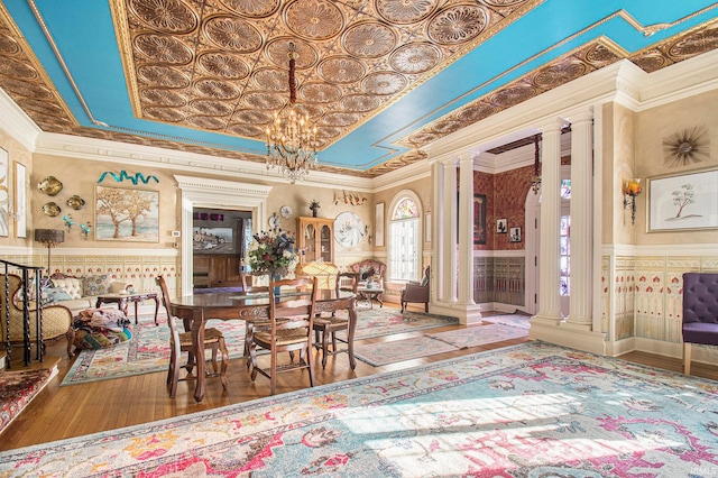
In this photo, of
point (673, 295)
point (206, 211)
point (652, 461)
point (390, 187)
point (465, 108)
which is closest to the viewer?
point (652, 461)

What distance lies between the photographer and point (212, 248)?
40.6 ft

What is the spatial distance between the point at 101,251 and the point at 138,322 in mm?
1709

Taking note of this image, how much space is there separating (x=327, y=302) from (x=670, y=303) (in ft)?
13.6

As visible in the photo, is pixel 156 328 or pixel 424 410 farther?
pixel 156 328

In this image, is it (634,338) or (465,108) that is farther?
(465,108)

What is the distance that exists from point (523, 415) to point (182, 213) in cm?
727

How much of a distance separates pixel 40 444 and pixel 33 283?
136 inches

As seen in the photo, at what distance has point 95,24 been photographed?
335cm

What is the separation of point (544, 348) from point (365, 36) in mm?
4337

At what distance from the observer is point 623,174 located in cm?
437

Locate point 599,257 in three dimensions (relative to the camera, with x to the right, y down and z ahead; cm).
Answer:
(299, 23, 435)

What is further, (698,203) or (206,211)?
(206,211)

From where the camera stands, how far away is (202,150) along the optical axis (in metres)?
7.49

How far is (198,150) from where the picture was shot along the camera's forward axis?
7.48 metres

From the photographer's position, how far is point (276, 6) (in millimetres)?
3143

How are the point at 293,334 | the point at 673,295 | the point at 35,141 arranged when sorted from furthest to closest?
the point at 35,141, the point at 673,295, the point at 293,334

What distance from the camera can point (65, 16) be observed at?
3.21 m

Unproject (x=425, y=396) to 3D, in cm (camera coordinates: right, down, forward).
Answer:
(58, 137, 305)

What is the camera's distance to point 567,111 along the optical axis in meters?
4.72

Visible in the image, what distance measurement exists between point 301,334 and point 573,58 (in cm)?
428

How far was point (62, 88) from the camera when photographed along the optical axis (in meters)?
4.61

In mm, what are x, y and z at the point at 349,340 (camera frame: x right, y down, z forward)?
(-104, 1107, 3824)
